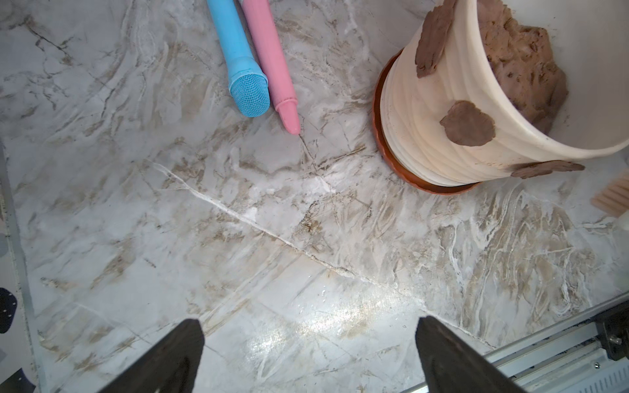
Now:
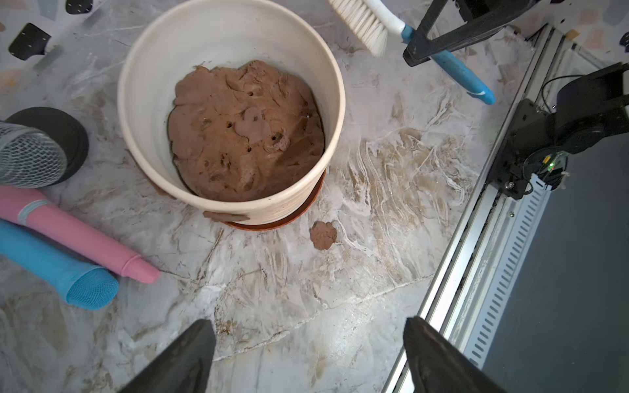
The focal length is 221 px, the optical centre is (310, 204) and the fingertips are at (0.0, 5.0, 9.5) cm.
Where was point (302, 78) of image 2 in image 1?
[566, 78]
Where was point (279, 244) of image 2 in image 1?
[398, 201]
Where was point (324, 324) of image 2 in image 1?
[384, 299]
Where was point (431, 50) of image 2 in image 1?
out of view
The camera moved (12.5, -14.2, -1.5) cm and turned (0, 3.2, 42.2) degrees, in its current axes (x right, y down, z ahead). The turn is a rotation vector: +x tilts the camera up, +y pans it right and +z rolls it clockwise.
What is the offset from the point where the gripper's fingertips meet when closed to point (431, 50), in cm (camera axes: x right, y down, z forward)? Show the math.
Match in image 1: out of view, so can't triangulate
Estimated depth ≈ 19.2 cm
Right of the camera ≈ 10.6 cm
Down from the camera ≈ -12.6 cm
From the fingertips = (right, down, depth) - fingertips = (10.6, -12.6, 19.2) - (0.0, 5.0, 9.5) = (10.6, -17.6, 9.7) cm
Between the fingers? no
